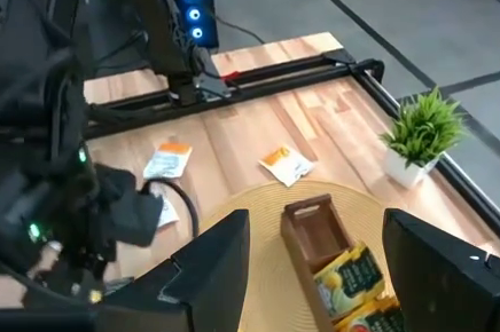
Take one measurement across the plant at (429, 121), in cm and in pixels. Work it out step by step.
True span ≈ 11.1 cm
Opposite edges: (395, 151), (452, 102)
Apparent span = √((452 - 395)² + (151 - 102)²) = 75 px
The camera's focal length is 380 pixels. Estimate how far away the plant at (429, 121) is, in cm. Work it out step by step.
Depth = focal length · true span / apparent span = 380 · 11.1 / 75 = 56.2 cm
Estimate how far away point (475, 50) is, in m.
2.527
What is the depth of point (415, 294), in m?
0.091
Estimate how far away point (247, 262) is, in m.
0.099
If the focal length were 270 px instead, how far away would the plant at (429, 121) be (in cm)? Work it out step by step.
Depth = focal length · true span / apparent span = 270 · 11.1 / 75 = 40.0 cm
